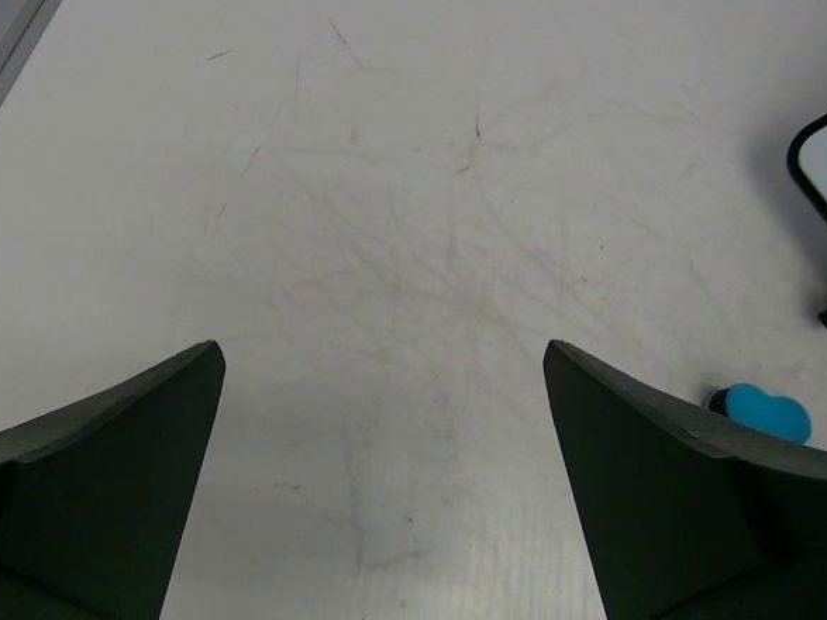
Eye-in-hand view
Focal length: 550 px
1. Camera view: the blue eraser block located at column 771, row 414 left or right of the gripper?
Right
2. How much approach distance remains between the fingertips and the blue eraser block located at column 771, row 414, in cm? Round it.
3cm
